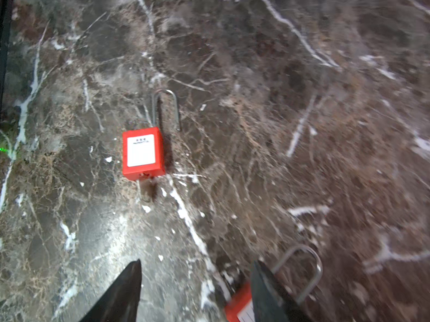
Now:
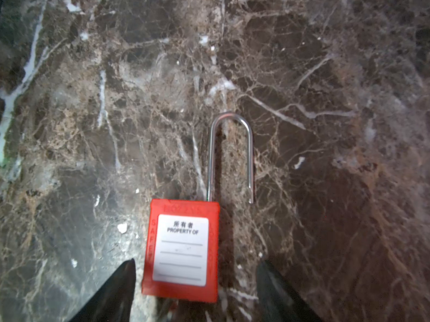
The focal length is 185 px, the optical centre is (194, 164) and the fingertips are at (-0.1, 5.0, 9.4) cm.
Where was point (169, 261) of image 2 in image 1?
[135, 157]
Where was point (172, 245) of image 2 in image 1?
[136, 150]
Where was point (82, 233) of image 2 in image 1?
[85, 167]
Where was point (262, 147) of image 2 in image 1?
[183, 103]
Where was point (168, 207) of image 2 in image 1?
[132, 133]
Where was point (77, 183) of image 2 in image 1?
[77, 142]
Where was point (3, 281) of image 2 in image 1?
[37, 204]
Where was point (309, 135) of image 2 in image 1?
[207, 93]
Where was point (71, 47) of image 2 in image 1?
[61, 69]
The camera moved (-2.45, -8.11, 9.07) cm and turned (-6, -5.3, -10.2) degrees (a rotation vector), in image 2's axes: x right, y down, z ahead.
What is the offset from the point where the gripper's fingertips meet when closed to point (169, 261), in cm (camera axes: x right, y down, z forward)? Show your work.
Same point in image 1: (135, 157)
Lens distortion: small
With the camera's turn undone = (135, 157) rotated by (6, 5.3, 10.2) degrees = (157, 129)
Parallax in y = 129 - 261 = -132 px
Pixels from centre = 129 - 164 = -35 px
Depth = (focal length * move down - pixels from centre * move ahead) / parallax = (185 * (-8.11) - (-35) * 9.07) / (-132) = (-1500.35 - (-317.45)) / (-132) = -1182.9 / (-132) = 9.0 cm
Right of the camera ~ -1.2 cm
Down from the camera ~ 4.4 cm
Offset = (right, down, depth) - fingertips = (-1.2, 4.4, 9.0) - (-0.1, 5.0, 9.4) = (-1.1, -0.6, -0.4) cm
Between the fingers? yes
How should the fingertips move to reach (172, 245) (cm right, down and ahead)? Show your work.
Same point in image 1: (136, 150)
Lens distortion: small
With the camera's turn undone = (136, 150) rotated by (6, 5.3, 10.2) degrees = (159, 122)
Parallax in y = 122 - 245 = -123 px
Pixels from centre = 122 - 164 = -42 px
Depth = (focal length * move down - pixels from centre * move ahead) / parallax = (185 * (-8.11) - (-42) * 9.07) / (-123) = (-1500.35 - (-380.94)) / (-123) = -1119.41 / (-123) = 9.1 cm
Right of the camera ~ -1.1 cm
Down from the camera ~ 3.7 cm
Offset = (right, down, depth) - fingertips = (-1.1, 3.7, 9.1) - (-0.1, 5.0, 9.4) = (-1.0, -1.3, -0.3) cm
Between the fingers? maybe
